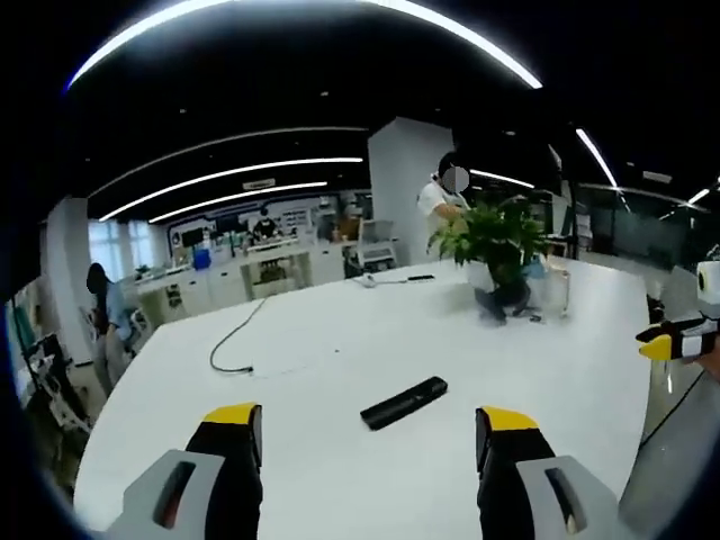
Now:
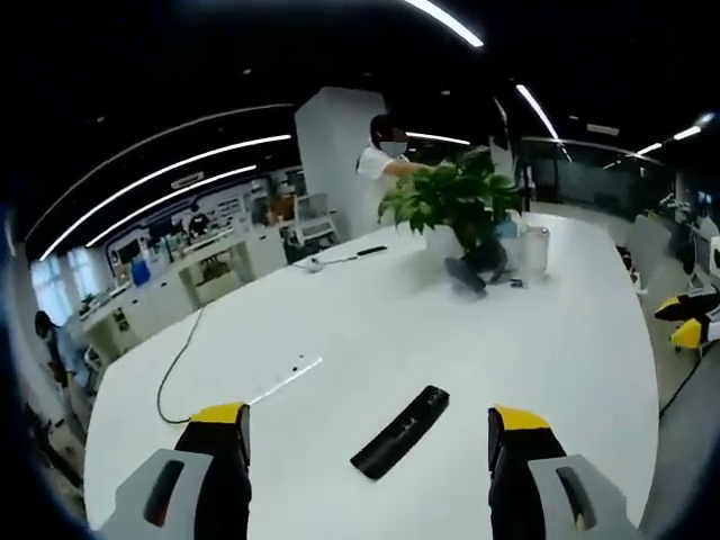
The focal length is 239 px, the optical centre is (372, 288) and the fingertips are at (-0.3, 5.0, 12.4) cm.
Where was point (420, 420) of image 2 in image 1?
[421, 397]
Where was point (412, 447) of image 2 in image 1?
[410, 415]
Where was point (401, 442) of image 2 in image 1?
[403, 409]
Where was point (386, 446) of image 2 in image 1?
[391, 411]
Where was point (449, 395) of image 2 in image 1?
[447, 386]
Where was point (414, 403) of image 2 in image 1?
[419, 386]
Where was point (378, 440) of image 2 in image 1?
[385, 405]
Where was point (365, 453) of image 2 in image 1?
[372, 411]
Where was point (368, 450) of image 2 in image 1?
[375, 409]
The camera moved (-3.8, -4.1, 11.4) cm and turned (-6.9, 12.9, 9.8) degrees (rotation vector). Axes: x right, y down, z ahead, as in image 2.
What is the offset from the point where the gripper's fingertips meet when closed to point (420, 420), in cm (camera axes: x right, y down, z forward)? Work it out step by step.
Same point in image 1: (421, 397)
Lens distortion: too large to triangulate
Depth by eye ≈ 25.6 cm
Right of the camera ≈ 5.9 cm
Down from the camera ≈ 16.0 cm
Offset = (right, down, depth) - fingertips = (5.9, 16.0, 25.6) - (-0.3, 5.0, 12.4) = (6.2, 11.0, 13.2) cm
Between the fingers? no
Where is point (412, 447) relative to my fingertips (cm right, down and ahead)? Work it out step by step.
Same point in image 1: (410, 415)
Lens distortion: too large to triangulate
Depth by eye ≈ 23.4 cm
Right of the camera ≈ 4.7 cm
Down from the camera ≈ 18.7 cm
Offset = (right, down, depth) - fingertips = (4.7, 18.7, 23.4) - (-0.3, 5.0, 12.4) = (5.0, 13.7, 11.0) cm
Between the fingers? no
